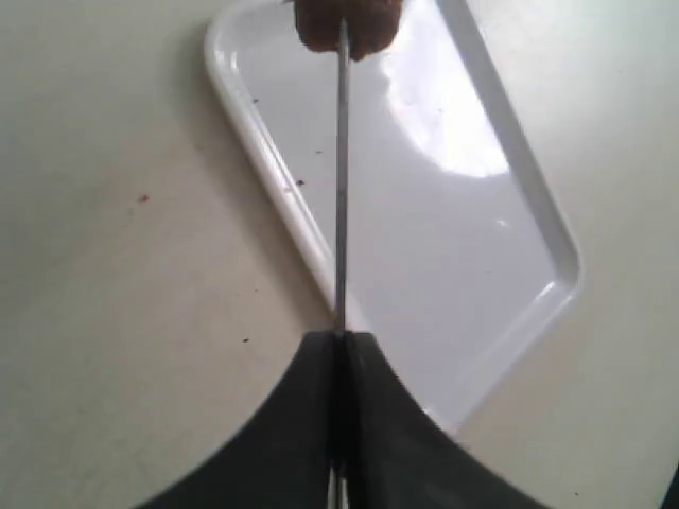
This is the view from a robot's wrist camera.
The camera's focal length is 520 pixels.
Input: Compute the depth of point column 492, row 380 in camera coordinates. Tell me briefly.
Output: I'd estimate 32.9 cm.
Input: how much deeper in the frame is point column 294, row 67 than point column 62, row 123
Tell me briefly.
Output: 6.0 cm, approximately.
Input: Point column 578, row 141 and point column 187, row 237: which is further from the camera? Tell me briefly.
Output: That would be point column 578, row 141.
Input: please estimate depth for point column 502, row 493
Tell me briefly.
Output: Around 6.2 cm.
